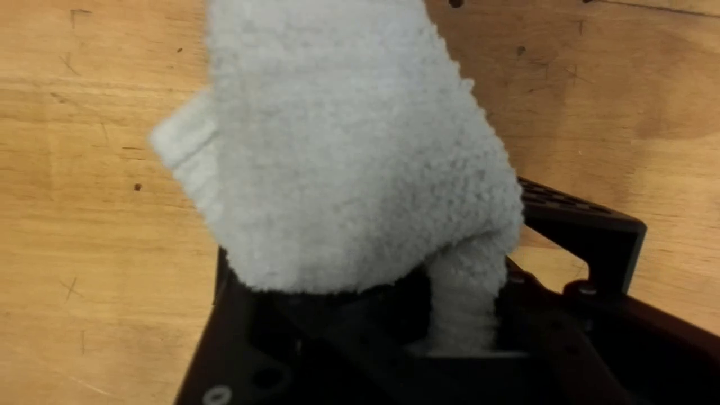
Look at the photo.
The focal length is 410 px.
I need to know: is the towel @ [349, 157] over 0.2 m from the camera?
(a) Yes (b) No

(b) No

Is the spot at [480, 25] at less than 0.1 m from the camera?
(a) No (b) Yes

(a) No

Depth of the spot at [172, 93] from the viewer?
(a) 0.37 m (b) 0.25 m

(b) 0.25 m

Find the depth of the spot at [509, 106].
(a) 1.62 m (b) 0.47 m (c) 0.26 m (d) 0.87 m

(c) 0.26 m

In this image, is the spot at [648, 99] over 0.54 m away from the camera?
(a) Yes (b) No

(b) No

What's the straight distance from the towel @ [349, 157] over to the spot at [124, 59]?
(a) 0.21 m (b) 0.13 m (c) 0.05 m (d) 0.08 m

(a) 0.21 m

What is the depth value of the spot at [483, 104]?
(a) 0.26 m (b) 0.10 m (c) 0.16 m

(a) 0.26 m

